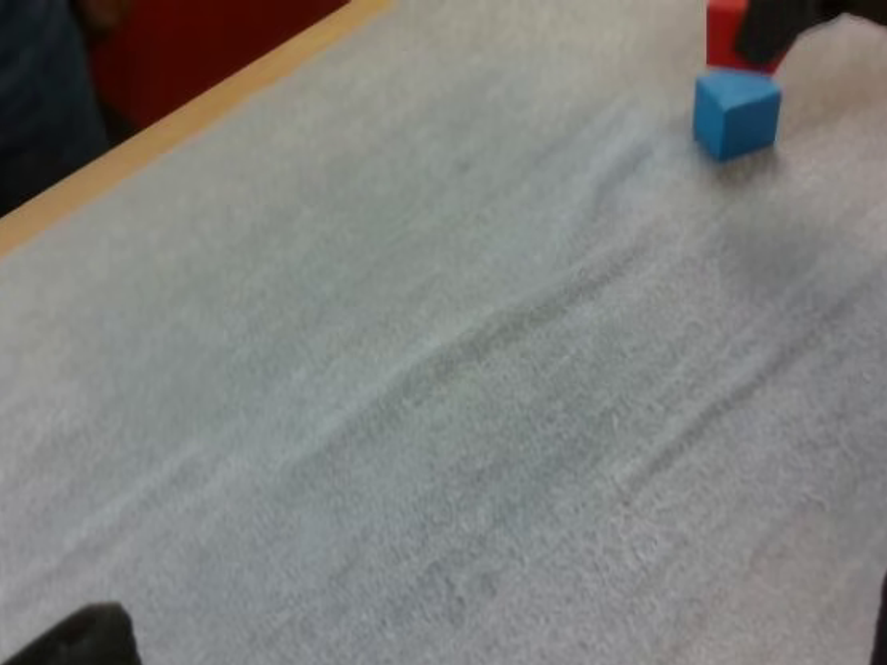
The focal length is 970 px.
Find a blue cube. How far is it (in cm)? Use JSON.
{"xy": [735, 103], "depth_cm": 57.1}
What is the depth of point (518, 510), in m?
0.475
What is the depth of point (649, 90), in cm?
63.9
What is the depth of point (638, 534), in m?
0.456
